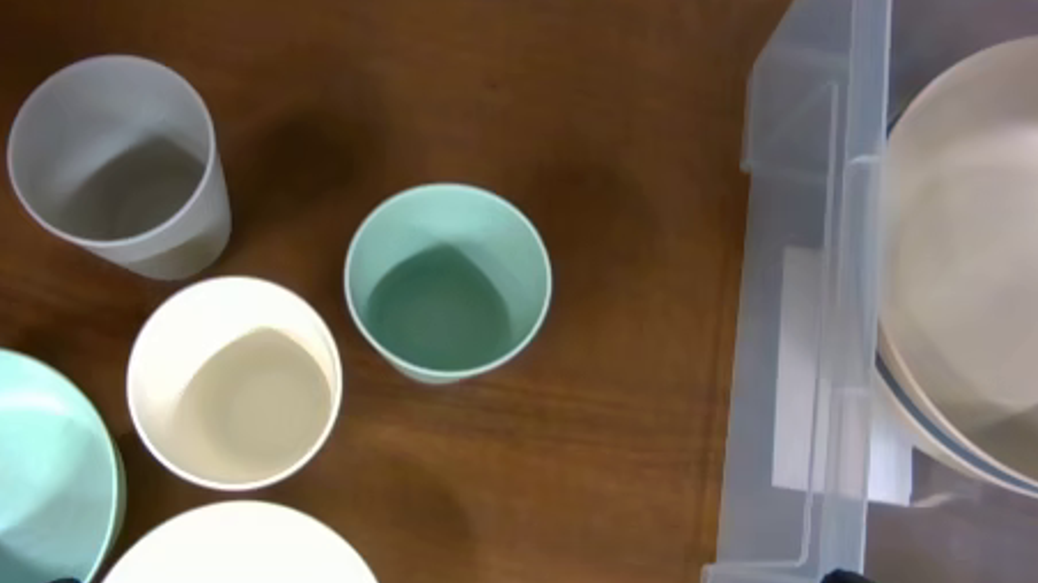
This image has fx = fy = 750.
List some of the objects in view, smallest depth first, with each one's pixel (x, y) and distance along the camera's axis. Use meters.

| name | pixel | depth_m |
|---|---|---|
| white cup | [115, 157] | 0.336 |
| white cup | [235, 384] | 0.349 |
| green cup | [448, 283] | 0.367 |

